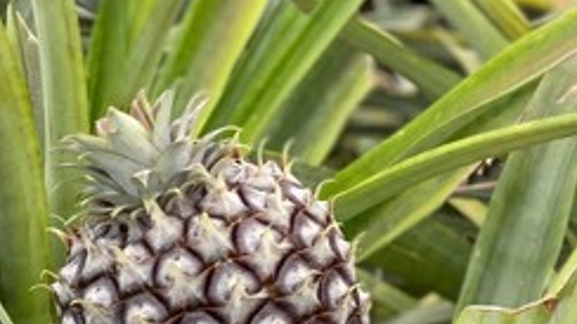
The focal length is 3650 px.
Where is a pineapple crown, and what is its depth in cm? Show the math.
Position in the image: (145, 152)
Edge pixels: (81, 171), (230, 131)
Span in the image = √((230 - 81)² + (171 - 131)²) = 154 px
Physical span ≈ 6.1 cm
Depth = focal length · physical span / span in the image = 3650 · 6.1 / 154 = 144.6 cm
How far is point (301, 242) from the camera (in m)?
1.44
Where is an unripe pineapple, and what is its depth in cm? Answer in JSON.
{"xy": [206, 303], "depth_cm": 142.6}
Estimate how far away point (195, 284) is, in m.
1.42
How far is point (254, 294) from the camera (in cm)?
142.6
